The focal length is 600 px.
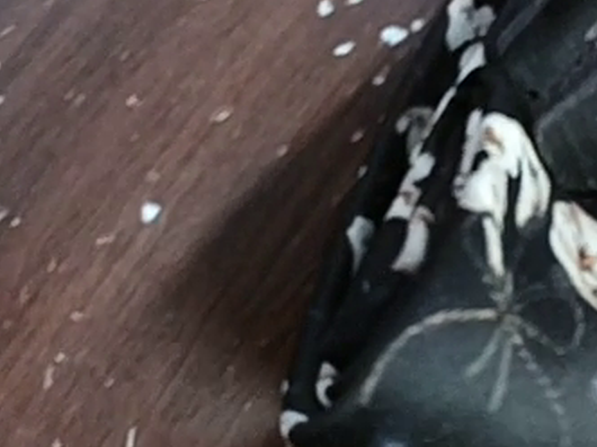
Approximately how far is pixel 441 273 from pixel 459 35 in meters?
0.071

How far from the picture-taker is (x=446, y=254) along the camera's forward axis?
0.215 feet

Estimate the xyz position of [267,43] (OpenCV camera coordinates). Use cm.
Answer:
(-0.7, -3.5, 11.4)

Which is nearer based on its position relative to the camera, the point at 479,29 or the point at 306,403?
the point at 306,403

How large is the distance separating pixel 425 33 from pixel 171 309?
0.076 meters

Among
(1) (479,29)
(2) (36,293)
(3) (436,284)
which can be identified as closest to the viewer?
(3) (436,284)

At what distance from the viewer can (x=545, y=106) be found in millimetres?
81

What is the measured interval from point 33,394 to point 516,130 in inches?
3.39

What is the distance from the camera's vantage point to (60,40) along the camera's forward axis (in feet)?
0.348

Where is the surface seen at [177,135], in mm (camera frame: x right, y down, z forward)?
(-22, -15, 107)

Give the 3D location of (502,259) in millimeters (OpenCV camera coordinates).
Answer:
(23, 4, 66)

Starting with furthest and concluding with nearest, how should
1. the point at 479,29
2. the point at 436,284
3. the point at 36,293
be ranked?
1. the point at 479,29
2. the point at 36,293
3. the point at 436,284

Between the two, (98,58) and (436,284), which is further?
(98,58)

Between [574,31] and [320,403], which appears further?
[574,31]

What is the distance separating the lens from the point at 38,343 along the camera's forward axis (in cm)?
9.5

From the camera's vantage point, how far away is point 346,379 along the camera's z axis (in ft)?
0.211

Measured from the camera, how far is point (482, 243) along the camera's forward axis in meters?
0.066

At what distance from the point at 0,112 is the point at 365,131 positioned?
6.9 cm

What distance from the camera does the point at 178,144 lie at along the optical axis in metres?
0.107

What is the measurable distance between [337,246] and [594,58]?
5.2 centimetres

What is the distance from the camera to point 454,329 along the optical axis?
61 mm

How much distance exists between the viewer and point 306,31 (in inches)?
4.59
